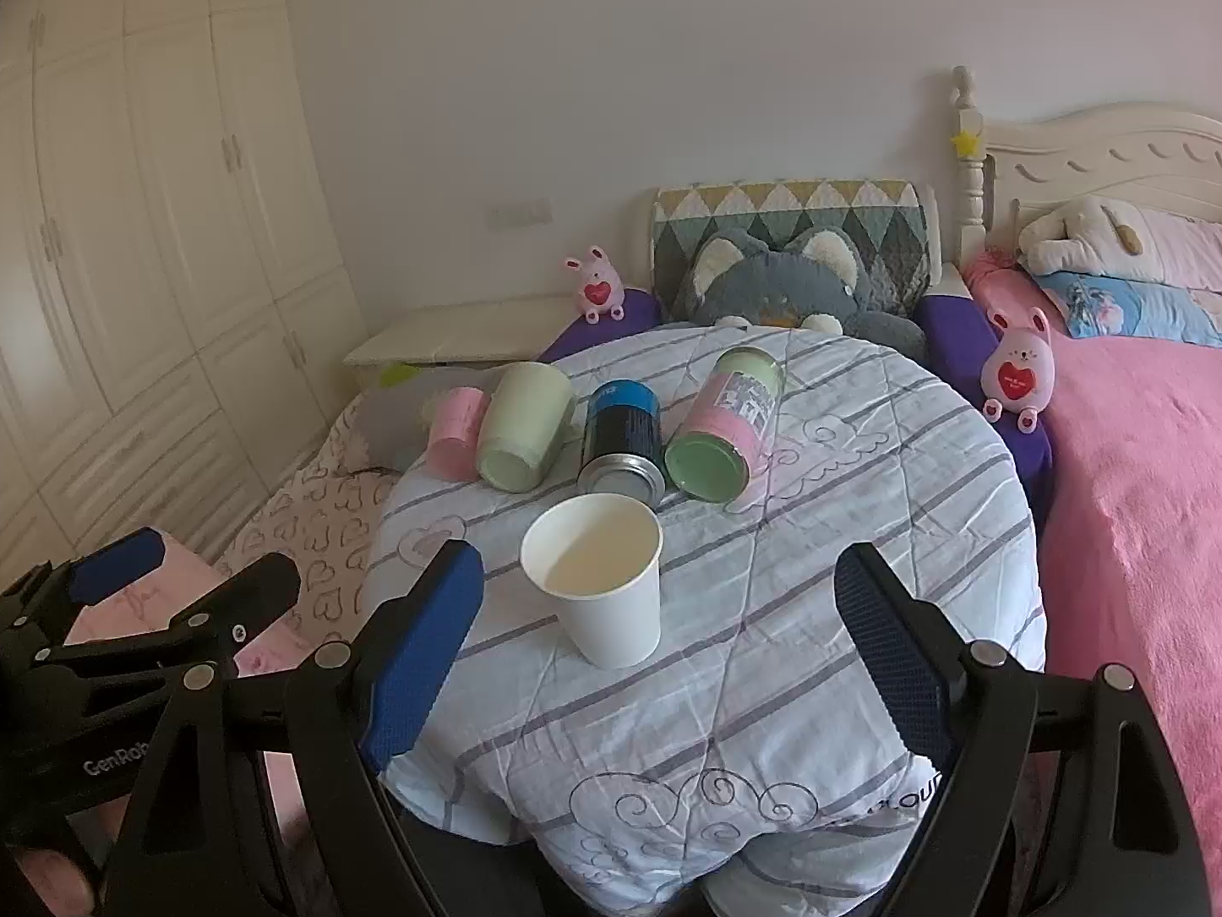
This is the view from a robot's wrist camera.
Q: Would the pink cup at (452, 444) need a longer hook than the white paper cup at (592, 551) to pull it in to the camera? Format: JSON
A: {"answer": "yes"}
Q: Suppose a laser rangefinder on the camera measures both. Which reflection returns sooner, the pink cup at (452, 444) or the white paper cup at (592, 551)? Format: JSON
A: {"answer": "the white paper cup"}
